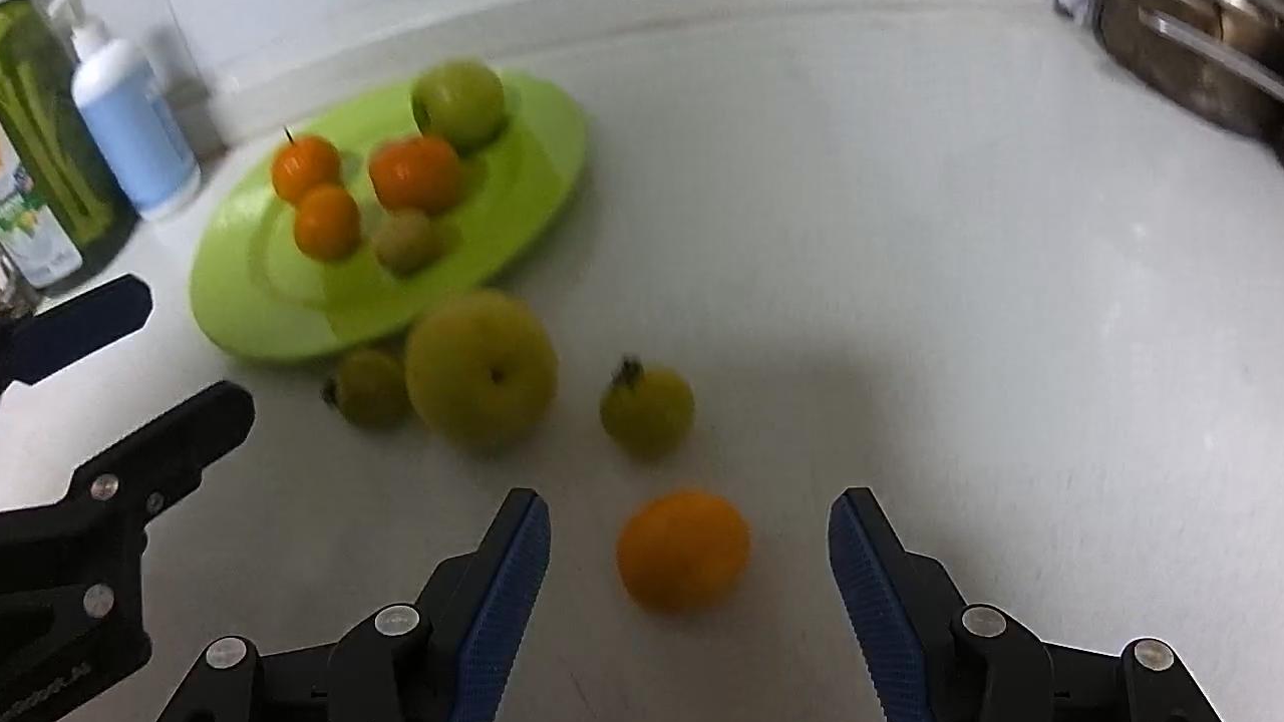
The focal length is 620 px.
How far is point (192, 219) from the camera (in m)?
0.312
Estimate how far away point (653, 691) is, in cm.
14.8
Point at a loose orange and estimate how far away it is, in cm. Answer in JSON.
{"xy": [683, 550], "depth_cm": 14.7}
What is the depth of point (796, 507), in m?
0.180
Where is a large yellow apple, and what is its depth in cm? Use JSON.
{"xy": [483, 369], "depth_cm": 17.1}
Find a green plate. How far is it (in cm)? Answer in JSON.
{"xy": [541, 126], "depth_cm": 29.3}
